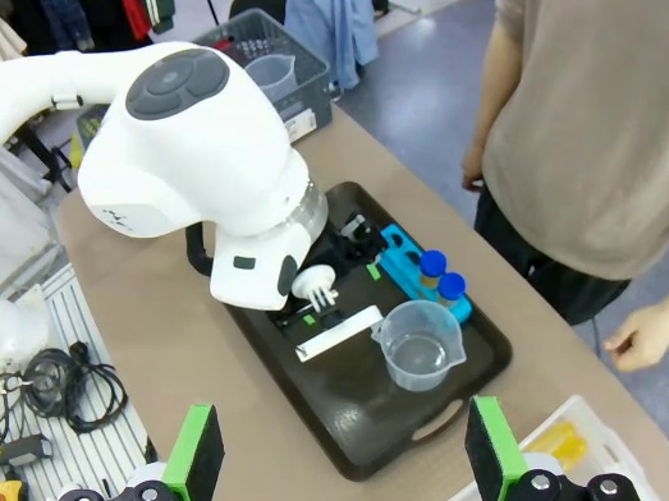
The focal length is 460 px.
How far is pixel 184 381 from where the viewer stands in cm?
66.8

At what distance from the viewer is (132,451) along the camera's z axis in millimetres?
753

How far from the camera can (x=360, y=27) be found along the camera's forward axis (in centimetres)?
182.7

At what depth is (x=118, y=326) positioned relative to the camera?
731 mm

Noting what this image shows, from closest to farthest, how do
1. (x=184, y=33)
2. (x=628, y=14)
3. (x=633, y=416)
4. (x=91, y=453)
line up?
(x=628, y=14) < (x=633, y=416) < (x=91, y=453) < (x=184, y=33)

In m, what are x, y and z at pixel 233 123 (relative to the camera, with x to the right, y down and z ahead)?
(-0.064, -0.081, 0.284)

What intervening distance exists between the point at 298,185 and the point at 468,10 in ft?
8.62

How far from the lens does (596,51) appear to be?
43.8cm

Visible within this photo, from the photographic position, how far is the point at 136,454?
0.75 metres

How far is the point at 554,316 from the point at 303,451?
0.41 metres

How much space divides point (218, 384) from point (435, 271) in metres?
0.36

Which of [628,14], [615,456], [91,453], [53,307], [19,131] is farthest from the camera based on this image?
[19,131]

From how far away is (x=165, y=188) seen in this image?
31.5 cm

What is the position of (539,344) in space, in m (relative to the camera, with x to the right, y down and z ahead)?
(0.293, 0.132, 0.612)

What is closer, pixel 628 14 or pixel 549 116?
pixel 628 14

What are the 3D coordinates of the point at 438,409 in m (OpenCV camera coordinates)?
(0.140, 0.213, 0.590)

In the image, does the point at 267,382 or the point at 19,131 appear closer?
the point at 267,382

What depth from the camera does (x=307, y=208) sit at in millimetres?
366

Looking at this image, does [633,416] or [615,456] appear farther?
[633,416]

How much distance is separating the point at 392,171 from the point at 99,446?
75.8 centimetres

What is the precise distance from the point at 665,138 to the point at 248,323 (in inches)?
24.23

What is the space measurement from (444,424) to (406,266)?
221 mm

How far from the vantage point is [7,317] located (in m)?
0.78
